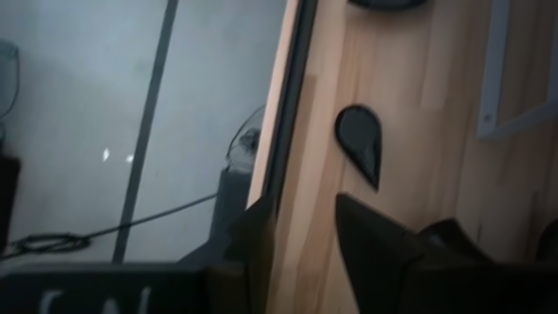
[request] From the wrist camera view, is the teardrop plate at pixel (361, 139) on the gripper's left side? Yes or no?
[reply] No
